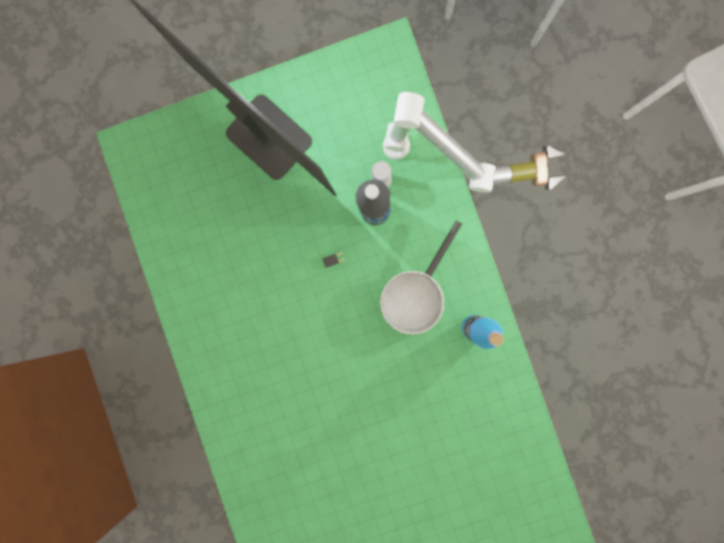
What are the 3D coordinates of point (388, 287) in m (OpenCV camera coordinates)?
(0.076, 0.048, 1.472)

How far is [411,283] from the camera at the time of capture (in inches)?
57.81

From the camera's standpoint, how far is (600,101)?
213.7 centimetres

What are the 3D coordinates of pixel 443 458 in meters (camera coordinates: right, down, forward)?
(0.233, 0.538, 1.456)

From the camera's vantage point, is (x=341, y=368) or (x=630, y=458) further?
(x=630, y=458)

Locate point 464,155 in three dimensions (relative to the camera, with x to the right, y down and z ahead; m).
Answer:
(0.251, -0.283, 1.243)

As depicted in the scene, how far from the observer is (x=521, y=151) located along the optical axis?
7.053ft

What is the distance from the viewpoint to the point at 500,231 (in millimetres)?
2147

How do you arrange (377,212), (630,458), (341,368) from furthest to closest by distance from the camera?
(630,458) > (341,368) > (377,212)

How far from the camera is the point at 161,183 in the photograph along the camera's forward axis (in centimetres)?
151.8

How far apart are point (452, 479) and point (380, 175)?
0.882m

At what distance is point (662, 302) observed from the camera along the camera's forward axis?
2.105 m

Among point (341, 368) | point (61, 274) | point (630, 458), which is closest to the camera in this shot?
point (341, 368)

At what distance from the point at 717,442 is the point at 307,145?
2.036 meters

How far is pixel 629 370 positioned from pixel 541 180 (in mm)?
1204

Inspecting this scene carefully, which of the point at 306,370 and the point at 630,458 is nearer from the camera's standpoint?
the point at 306,370

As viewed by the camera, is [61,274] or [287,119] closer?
[287,119]

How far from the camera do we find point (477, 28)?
2171 millimetres

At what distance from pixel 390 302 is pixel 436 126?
52.3 centimetres

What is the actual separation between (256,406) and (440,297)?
2.040 ft

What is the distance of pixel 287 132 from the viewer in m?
1.491

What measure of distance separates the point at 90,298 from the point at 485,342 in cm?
179.2

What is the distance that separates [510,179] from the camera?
51.77 inches
